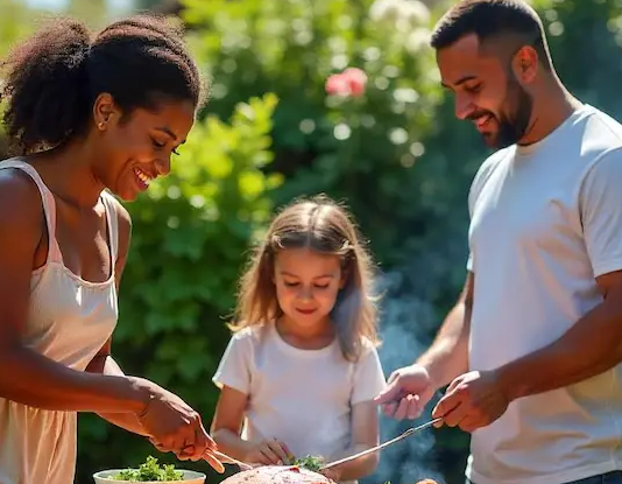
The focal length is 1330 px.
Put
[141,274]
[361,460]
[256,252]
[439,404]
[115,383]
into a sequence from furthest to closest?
[141,274] → [256,252] → [361,460] → [439,404] → [115,383]

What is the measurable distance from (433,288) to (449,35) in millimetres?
2630

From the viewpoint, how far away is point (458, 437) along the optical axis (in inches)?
224

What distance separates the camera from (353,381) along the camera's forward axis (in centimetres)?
395

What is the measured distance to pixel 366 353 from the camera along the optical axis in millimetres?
3989

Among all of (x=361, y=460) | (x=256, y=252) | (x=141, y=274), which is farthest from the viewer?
(x=141, y=274)

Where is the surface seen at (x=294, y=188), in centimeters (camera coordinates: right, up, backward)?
(-8, 24, -607)

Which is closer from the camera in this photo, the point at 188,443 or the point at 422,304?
the point at 188,443

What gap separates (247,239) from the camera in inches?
220

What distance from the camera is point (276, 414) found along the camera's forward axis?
3922 mm

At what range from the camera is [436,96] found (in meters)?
6.11

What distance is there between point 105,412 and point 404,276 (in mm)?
3448

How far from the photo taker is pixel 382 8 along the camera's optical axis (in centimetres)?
645

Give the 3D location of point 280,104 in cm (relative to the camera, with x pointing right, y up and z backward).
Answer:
(-15, 66, -643)

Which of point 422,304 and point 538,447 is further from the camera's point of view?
point 422,304

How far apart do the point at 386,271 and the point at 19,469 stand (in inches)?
138

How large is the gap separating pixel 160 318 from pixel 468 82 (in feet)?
8.25

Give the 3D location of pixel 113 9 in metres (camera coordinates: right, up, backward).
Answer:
(-7.36, 8.64, -49.41)

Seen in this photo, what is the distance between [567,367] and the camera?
3038 millimetres

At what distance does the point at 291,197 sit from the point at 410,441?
1.32 meters

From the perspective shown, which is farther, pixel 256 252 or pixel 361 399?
pixel 256 252

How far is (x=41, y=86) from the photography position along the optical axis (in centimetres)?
274

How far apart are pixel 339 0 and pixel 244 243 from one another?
1608 mm
